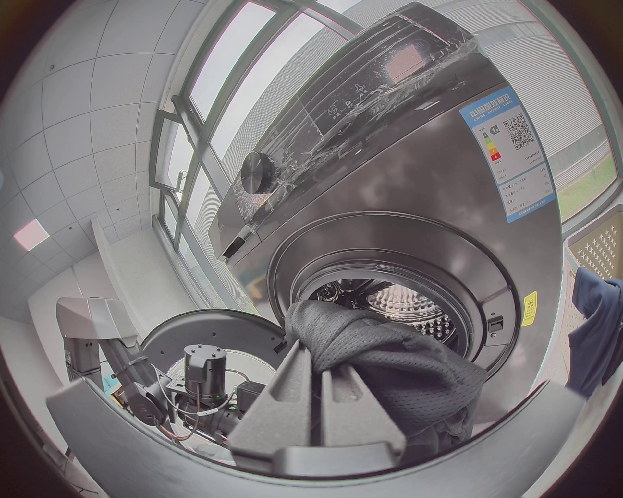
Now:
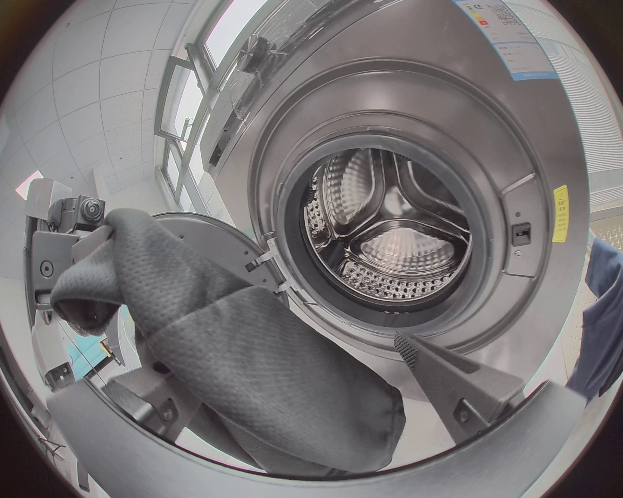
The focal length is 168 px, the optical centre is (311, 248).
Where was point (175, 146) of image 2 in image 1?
[170, 196]
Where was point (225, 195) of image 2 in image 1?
[241, 283]
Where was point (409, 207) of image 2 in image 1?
hidden
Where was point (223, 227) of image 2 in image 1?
[251, 320]
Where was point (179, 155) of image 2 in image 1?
[176, 206]
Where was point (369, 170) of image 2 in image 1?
hidden
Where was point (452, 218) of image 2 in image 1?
hidden
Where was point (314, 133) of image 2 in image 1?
[327, 259]
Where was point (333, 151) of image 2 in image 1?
[345, 277]
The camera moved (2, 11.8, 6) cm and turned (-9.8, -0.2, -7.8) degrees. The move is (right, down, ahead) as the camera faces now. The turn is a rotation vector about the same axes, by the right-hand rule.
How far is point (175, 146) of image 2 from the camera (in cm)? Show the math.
Match in image 1: (170, 196)
Lens distortion: too large to triangulate
Depth ≈ 202.4 cm
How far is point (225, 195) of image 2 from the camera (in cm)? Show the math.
Match in image 1: (241, 283)
Lens distortion: too large to triangulate
Depth ≈ 36.3 cm
